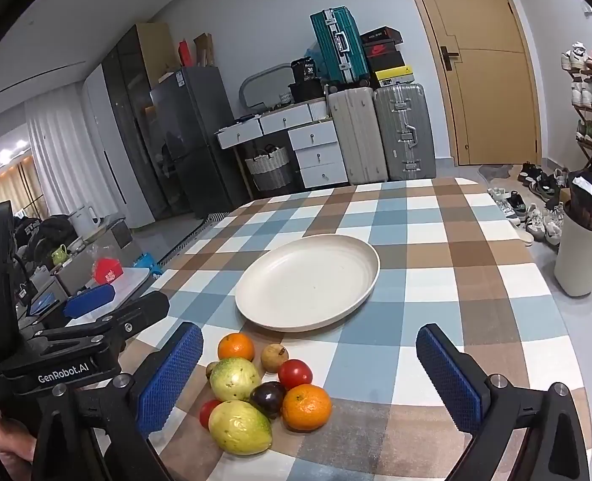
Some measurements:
In this picture, how far from the camera is the point at [216, 279], in centimetres? Just the number.
45.3
Estimate, in the real 3D scene, the distance from the point at [157, 444] to the point at [218, 247]. [centimetres] Just the number.
44.5
Which of these is closer to the viewer: the point at [153, 336] or the point at [382, 221]?
point at [153, 336]
Which object has the greater depth, the point at [105, 266] or the point at [157, 444]?
point at [105, 266]
The point at [190, 399] or the point at [218, 247], farther from camera?
point at [218, 247]
If you measured straight from the point at [190, 399] to the point at [216, 279] with a ruler, what would you get, in centimetres? Just the number.
24.5
